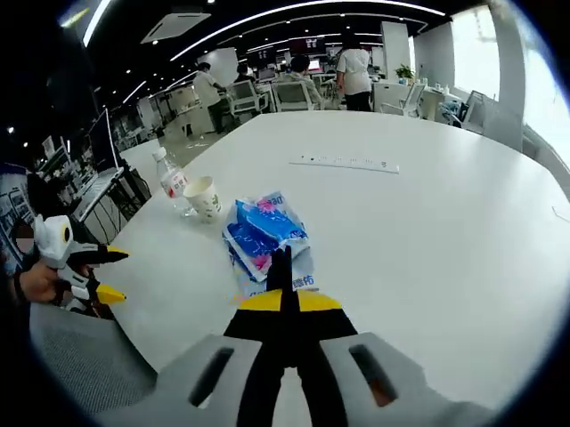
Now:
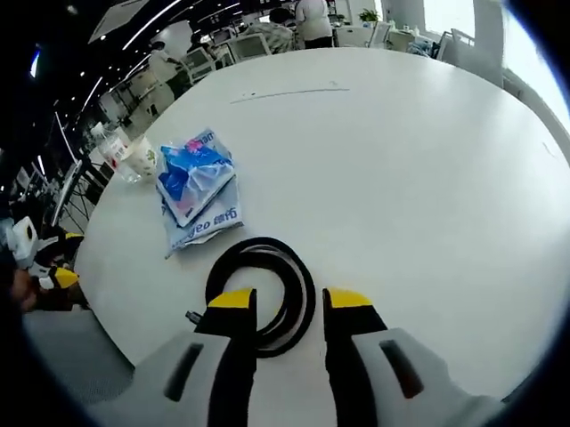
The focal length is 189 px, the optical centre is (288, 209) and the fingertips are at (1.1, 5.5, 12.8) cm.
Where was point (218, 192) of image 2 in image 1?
[294, 258]
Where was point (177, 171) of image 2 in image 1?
[251, 227]
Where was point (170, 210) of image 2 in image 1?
[242, 262]
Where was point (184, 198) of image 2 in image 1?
[259, 256]
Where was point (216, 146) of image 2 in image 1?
[287, 212]
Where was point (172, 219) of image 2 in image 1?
[245, 271]
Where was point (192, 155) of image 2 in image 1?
[266, 215]
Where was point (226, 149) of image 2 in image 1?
[298, 219]
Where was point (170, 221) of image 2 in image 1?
[243, 273]
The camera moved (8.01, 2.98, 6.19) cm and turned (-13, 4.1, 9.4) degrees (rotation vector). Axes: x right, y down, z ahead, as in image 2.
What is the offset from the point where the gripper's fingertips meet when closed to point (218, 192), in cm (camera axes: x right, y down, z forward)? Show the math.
Same point in image 1: (294, 258)
Lens distortion: small
Without the rotation = (294, 258) rotated by (13, -4.1, -9.4) degrees = (285, 214)
Shift in x = 285 − 218 = 67 px
Pixels from centre = 285 − 288 = -3 px
Depth = (focal length × move right − pixels from centre × move ahead) / shift = (189 × 8.01 − (-3) × 6.19) / 67 = (1513.89 − (-18.57)) / 67 = 1532.46 / 67 = 22.9 cm
Right of the camera ≈ -8.8 cm
Down from the camera ≈ -2.2 cm
From the fingertips = (right, down, depth) − fingertips = (-8.8, -2.2, 22.9) − (1.1, 5.5, 12.8) = (-9.9, -7.7, 10.1) cm
Is that point where the fingertips would close? no
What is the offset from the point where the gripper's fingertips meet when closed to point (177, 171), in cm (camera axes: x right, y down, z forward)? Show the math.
Same point in image 1: (251, 227)
Lens distortion: too large to triangulate
Depth ≈ 22.0 cm
Right of the camera ≈ -14.9 cm
Down from the camera ≈ -5.2 cm
From the fingertips = (right, down, depth) − fingertips = (-14.9, -5.2, 22.0) − (1.1, 5.5, 12.8) = (-16.0, -10.7, 9.2) cm
Is that point where the fingertips would close? no
